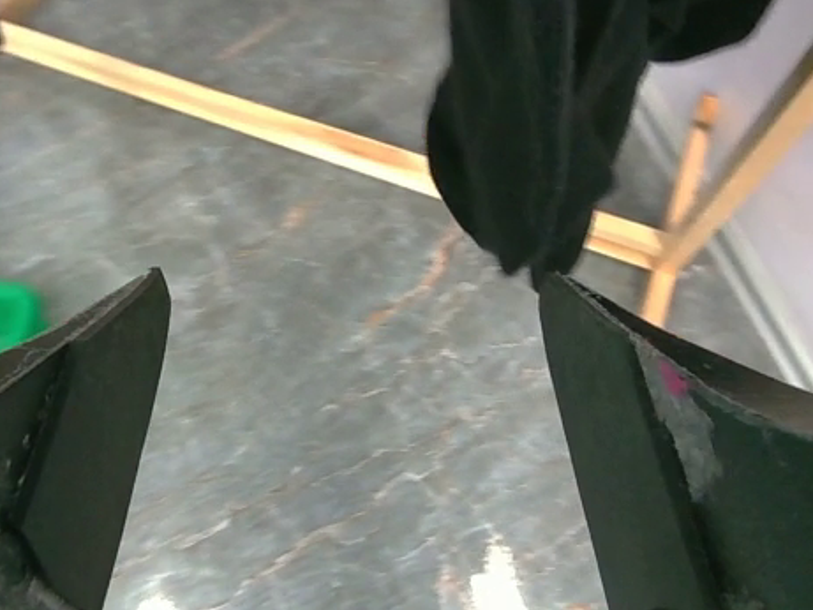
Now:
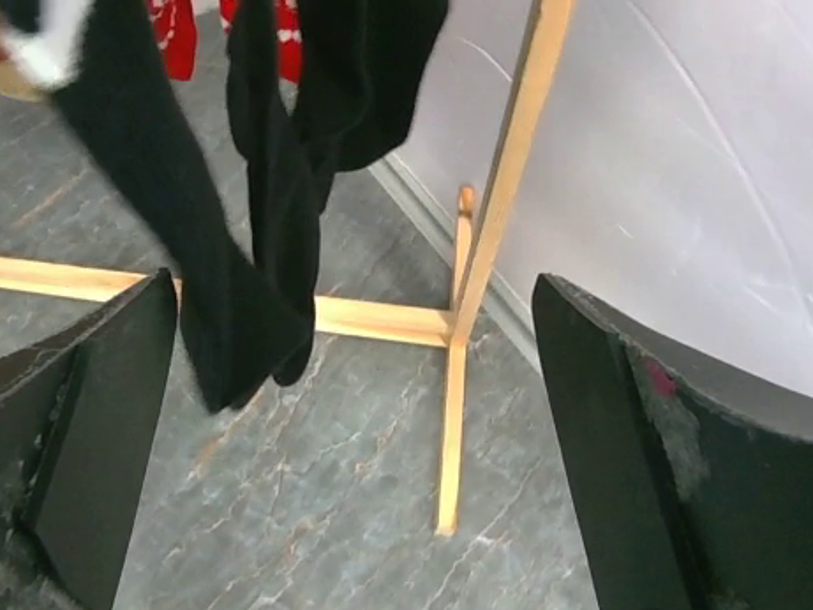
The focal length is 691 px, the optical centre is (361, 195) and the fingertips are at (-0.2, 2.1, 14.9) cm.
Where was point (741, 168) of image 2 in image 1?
out of view
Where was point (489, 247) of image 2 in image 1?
[755, 172]
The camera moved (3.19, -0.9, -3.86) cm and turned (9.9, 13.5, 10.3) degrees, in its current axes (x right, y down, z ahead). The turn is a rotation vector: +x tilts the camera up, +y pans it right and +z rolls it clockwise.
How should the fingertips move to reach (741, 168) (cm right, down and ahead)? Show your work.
In image 1: out of view, so can't triangulate
Estimated depth ~ 33.7 cm
Right of the camera ~ 18.7 cm
Down from the camera ~ -1.3 cm
From the fingertips = (right, down, depth) - fingertips = (18.7, -1.3, 33.7) - (-0.2, 2.1, 14.9) = (18.9, -3.4, 18.8) cm
Between the fingers? no
